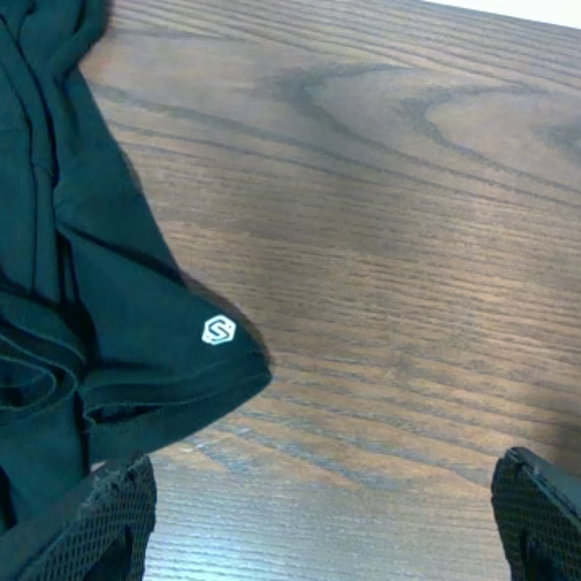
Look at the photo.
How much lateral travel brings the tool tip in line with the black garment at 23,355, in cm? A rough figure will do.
I need to move sideways to line up with the black garment at 23,355, and the move is 15cm left.

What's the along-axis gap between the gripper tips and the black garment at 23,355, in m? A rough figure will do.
Looking down the gripper's axis, the fingertips are behind the black garment at 23,355 by 0.15m.

